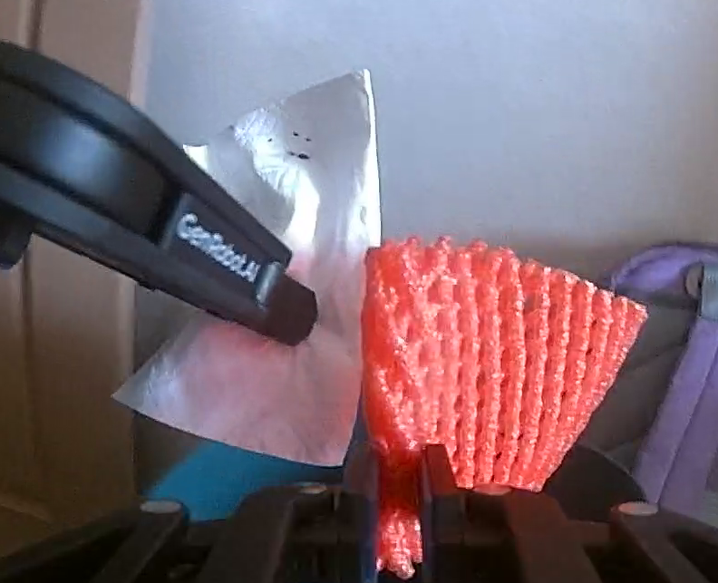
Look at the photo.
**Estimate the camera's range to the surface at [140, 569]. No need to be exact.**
Along the camera's viewing axis, the surface at [140, 569] is 0.07 metres out.

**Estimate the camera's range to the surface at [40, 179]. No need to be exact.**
Along the camera's viewing axis, the surface at [40, 179] is 0.08 metres out.

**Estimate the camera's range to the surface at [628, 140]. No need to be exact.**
Along the camera's viewing axis, the surface at [628, 140] is 0.55 metres out.

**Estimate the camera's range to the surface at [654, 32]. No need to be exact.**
Along the camera's viewing axis, the surface at [654, 32] is 0.52 metres out.

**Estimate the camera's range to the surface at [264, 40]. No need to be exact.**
Along the camera's viewing axis, the surface at [264, 40] is 0.65 metres out.

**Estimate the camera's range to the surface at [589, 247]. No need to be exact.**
Along the camera's viewing axis, the surface at [589, 247] is 0.59 metres out.

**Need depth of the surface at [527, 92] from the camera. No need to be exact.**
The z-distance from the camera to the surface at [527, 92] is 0.58 metres.

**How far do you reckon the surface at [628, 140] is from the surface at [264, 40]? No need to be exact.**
The straight-line distance between the surface at [628, 140] and the surface at [264, 40] is 0.37 metres.

